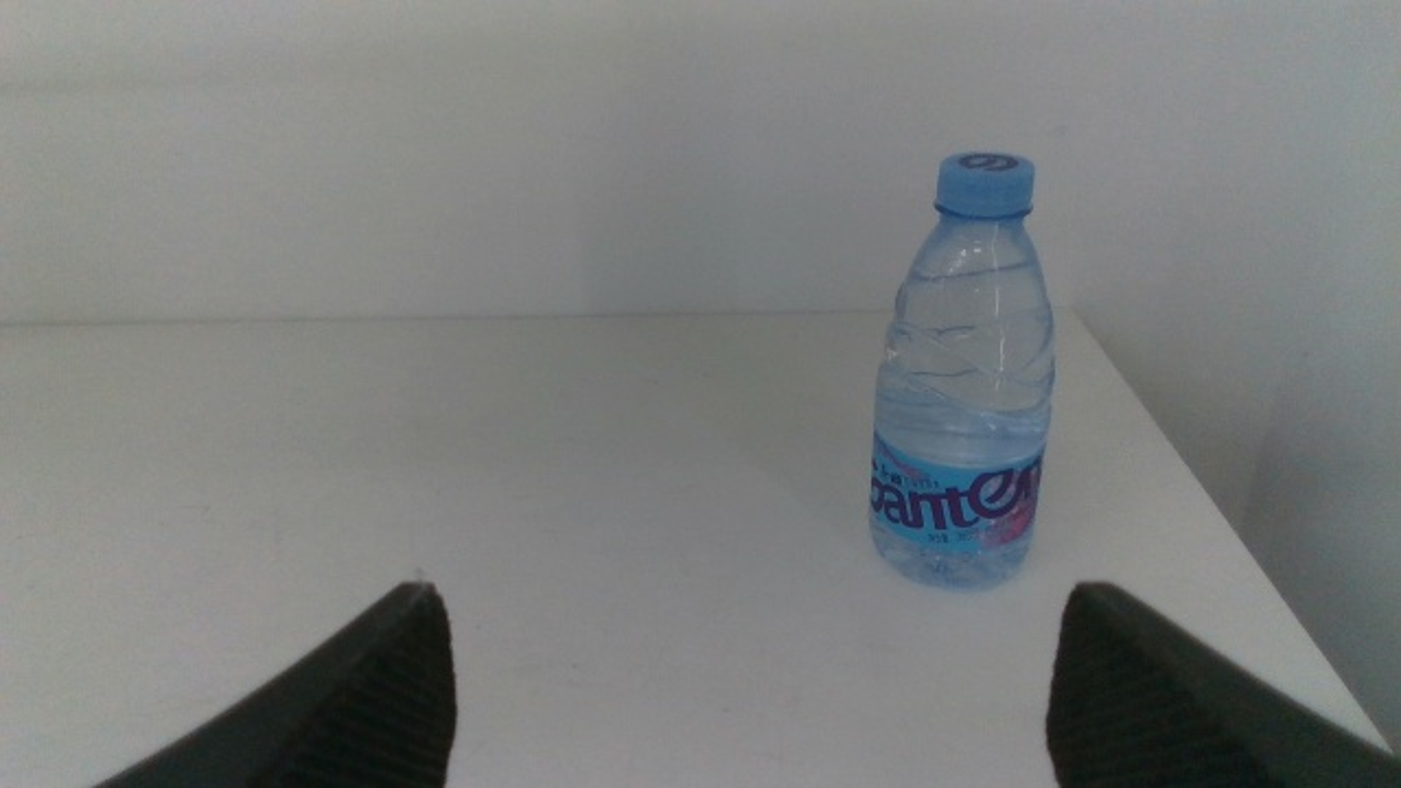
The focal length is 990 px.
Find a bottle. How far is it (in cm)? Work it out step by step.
Pixel: (966, 379)
Endpoints: (944, 584), (988, 153)
Apparent size = √((988 - 944)² + (584 - 153)²) = 433 px
Physical size ≈ 16.6 cm
Depth = focal length · physical size / apparent size = 990 · 16.6 / 433 = 38.0 cm
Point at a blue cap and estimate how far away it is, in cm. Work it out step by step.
Pixel: (986, 178)
Endpoints: (938, 186), (1032, 186)
Apparent size = 1032 - 938 = 94 px
Physical size ≈ 3.1 cm
Depth = focal length · physical size / apparent size = 990 · 3.1 / 94 = 32.6 cm
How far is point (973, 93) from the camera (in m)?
0.571
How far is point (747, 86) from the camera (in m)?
0.571
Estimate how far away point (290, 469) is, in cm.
48.9
